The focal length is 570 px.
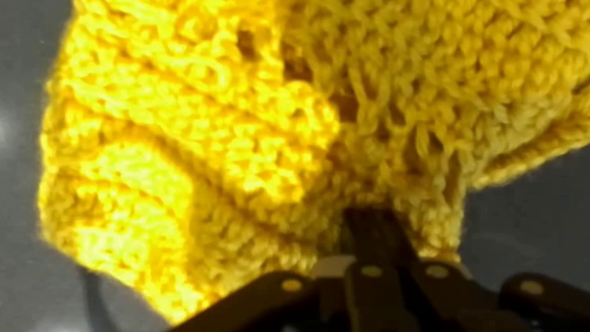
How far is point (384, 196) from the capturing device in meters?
0.157

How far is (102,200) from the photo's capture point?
17.6cm

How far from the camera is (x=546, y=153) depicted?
0.535 ft

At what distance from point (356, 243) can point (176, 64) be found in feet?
0.237

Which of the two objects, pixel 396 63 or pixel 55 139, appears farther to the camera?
pixel 55 139

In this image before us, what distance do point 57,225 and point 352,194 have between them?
0.311ft

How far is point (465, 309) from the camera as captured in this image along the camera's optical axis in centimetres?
10.7

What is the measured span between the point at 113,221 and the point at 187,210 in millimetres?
25

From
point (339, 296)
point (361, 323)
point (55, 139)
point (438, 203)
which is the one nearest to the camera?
point (361, 323)

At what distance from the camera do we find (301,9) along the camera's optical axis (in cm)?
15.8

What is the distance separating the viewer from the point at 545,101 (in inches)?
5.98

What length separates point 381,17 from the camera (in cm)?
15.5

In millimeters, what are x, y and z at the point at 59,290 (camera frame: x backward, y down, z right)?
(-226, 50, -95)

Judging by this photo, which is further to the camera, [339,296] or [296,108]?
[296,108]

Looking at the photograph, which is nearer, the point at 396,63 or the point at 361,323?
the point at 361,323

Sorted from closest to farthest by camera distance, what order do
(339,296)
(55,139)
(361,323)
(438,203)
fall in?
1. (361,323)
2. (339,296)
3. (438,203)
4. (55,139)

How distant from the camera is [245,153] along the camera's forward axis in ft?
0.530

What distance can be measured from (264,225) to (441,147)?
0.174 ft

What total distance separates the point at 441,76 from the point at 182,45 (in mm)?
72

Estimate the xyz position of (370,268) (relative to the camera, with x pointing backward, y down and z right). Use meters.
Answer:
(-0.127, 0.023, 0.017)

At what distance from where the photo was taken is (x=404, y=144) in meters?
0.155

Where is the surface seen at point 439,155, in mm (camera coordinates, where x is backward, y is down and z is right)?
(-154, -3, 38)
